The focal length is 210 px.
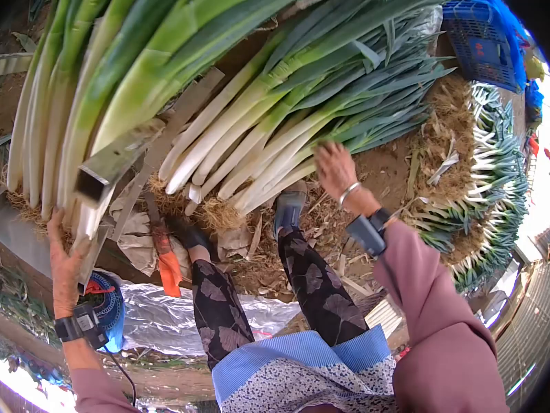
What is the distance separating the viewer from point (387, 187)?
826mm

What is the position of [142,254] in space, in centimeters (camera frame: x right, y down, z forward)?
(-38.6, 13.9, 51.9)

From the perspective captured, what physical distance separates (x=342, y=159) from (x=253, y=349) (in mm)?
398

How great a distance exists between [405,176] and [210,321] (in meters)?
0.95

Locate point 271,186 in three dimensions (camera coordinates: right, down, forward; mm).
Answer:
(-8, -53, 558)

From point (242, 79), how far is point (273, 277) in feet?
2.63

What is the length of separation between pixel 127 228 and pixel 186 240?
0.616 feet

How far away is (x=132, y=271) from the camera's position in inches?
26.06

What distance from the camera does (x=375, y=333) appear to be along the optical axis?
0.30 meters

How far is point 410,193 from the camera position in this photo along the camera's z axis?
2.914ft

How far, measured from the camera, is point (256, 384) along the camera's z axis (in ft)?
0.99

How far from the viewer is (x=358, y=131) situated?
1.799 feet

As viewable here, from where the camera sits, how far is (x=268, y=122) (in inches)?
16.24

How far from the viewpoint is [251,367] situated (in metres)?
0.32

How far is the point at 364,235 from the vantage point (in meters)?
0.31

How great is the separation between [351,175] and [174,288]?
1.895ft

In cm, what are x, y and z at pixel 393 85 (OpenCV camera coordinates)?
(34.4, -34.6, 46.0)
